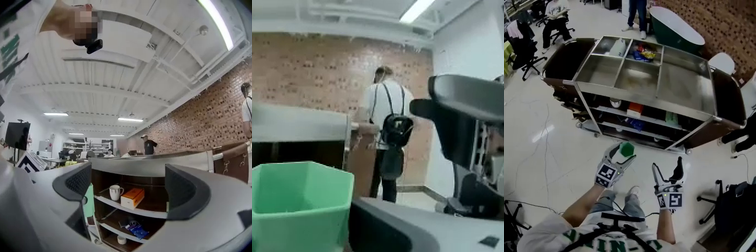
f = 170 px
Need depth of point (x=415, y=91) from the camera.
About 3.19 m.

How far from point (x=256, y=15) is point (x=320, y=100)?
About 2.02 m.

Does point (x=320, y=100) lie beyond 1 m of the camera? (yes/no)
Yes.

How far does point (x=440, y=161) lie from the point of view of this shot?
About 3.09 m.

